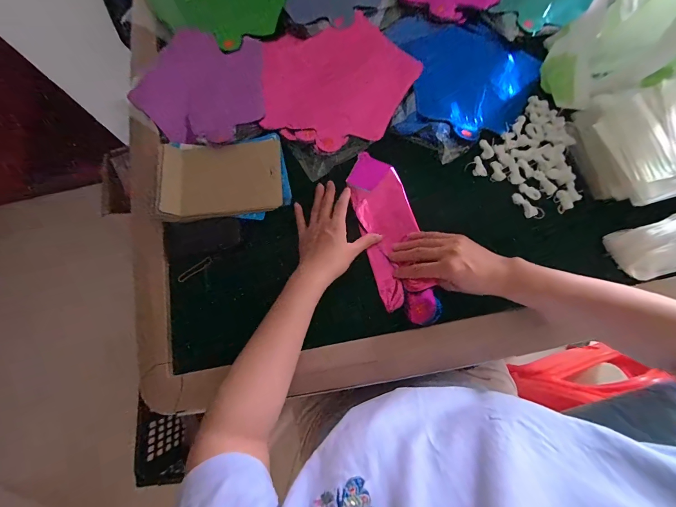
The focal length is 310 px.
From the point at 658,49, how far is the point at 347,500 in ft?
2.319

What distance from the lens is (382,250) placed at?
1.485 feet

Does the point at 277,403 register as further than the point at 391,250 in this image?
No

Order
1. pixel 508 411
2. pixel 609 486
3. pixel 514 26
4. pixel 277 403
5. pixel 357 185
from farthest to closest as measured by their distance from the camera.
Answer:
1. pixel 514 26
2. pixel 357 185
3. pixel 277 403
4. pixel 508 411
5. pixel 609 486

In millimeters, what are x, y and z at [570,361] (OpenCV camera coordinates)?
(690, 321, 912)

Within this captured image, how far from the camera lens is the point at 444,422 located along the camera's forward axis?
29.4 cm

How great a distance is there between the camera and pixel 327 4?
56.6cm

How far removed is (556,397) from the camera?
0.808 m

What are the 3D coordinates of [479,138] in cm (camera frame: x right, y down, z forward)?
(22.1, -18.1, 48.1)

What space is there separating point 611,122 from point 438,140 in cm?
23.1

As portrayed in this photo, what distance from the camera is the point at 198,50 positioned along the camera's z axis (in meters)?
0.567

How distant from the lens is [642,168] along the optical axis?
405mm

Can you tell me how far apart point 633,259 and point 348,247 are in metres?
0.382

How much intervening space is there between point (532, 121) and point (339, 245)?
38.5 cm

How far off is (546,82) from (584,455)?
0.534 metres

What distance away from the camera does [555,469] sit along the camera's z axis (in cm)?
22.0

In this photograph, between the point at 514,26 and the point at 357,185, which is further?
the point at 514,26

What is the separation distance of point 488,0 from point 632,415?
77.0 cm

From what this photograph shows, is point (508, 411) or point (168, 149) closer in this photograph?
point (508, 411)

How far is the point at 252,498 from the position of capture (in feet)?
0.794

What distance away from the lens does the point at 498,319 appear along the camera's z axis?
40.3 cm

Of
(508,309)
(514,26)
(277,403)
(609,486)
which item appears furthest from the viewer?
(514,26)

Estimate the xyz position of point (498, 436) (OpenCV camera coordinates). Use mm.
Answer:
(130, 148, 249)
